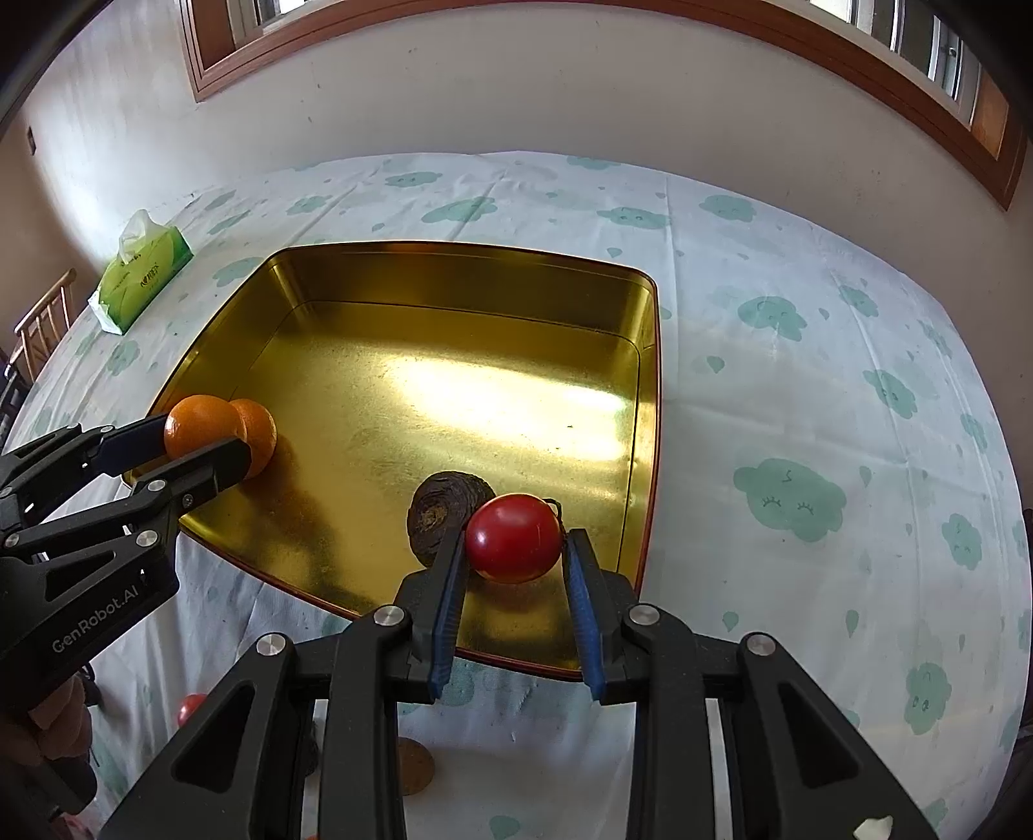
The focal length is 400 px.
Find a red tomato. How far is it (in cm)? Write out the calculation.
Location: (514, 537)
Edge pixels: (465, 538), (561, 538)
Size in pixels = 561 − 465 = 96 px
Physical size ≈ 2.7 cm
Depth = focal length × physical size ÷ size in pixels = 400 × 2.7 ÷ 96 = 11.2 cm
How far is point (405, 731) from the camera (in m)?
0.119
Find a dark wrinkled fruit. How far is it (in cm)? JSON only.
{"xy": [450, 497], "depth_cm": 14.1}
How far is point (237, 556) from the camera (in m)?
0.156
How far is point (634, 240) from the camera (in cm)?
28.1
